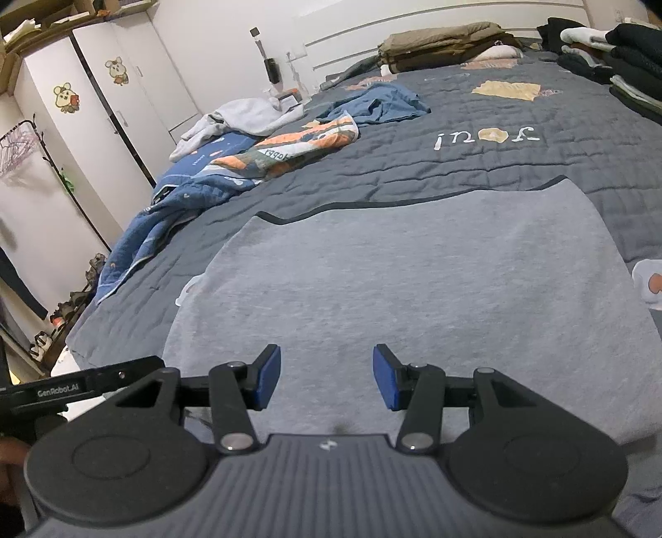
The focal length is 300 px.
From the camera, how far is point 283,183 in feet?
1.89

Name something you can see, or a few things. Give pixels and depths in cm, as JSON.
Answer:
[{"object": "blue shirt", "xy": [381, 104], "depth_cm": 70.4}]

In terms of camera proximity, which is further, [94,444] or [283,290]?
[283,290]

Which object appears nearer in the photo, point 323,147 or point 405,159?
point 405,159

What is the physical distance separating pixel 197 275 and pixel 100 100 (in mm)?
2003

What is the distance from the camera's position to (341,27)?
1353 mm

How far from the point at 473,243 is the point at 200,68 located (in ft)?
8.34

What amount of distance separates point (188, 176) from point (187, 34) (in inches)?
69.45

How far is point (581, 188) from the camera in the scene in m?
0.28

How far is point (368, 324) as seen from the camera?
22.8 cm

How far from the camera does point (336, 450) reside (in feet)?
0.18

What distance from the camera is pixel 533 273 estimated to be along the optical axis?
19.1 cm

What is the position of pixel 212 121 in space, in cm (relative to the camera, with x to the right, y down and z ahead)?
(-48.2, -65.7, 111.1)

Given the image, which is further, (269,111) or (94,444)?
(269,111)

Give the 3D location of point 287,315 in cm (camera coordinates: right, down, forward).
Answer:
(-3.5, 3.3, 27.1)

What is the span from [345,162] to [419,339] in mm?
440

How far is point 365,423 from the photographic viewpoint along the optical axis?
0.19 m

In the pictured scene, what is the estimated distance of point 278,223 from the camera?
1.464 feet
